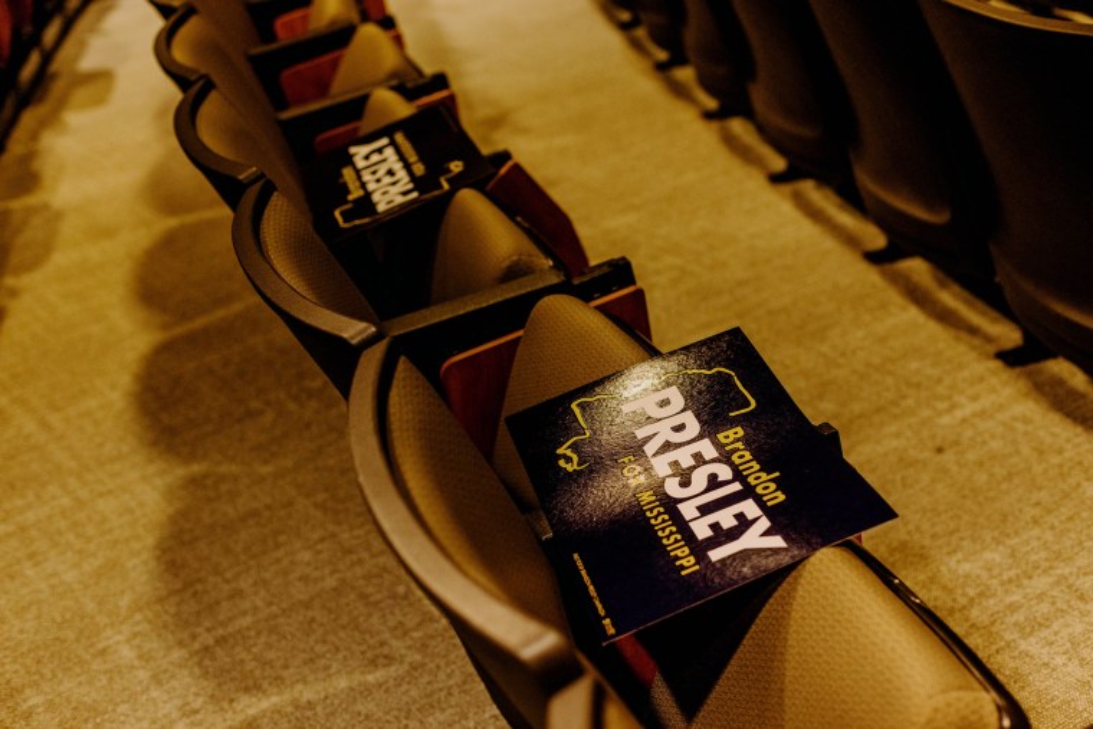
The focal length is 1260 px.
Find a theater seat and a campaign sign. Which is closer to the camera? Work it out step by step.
Theater seat: pixel (355, 309), depth ≈ 186.0 cm
Campaign sign: pixel (685, 482), depth ≈ 151.0 cm
Depths: 151.0 < 186.0
Closer to the camera: campaign sign
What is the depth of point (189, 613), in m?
2.358
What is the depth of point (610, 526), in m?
1.480
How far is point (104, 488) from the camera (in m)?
2.699
